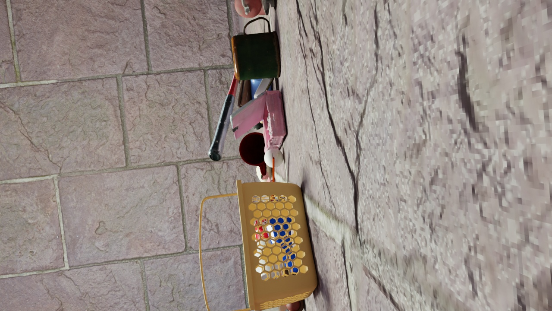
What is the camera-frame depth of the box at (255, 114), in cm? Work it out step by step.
Edge pixels: (266, 90), (266, 150)
Actual size parallel to the image plane ≈ 12.5 cm
Size in the image = 150 - 90 = 60 px
Focal length ≈ 400 px
Depth = focal length * actual size / size in the image = 400 * 12.5 / 60 = 83.3 cm
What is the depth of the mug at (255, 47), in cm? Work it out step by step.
Edge pixels: (258, 17), (258, 79)
Actual size parallel to the image plane ≈ 11.4 cm
Size in the image = 79 - 17 = 62 px
Depth = focal length * actual size / size in the image = 400 * 11.4 / 62 = 73.5 cm
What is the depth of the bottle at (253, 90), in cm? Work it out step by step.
Edge pixels: (261, 79), (261, 126)
Actual size parallel to the image plane ≈ 11.2 cm
Size in the image = 126 - 79 = 47 px
Depth = focal length * actual size / size in the image = 400 * 11.2 / 47 = 95.3 cm
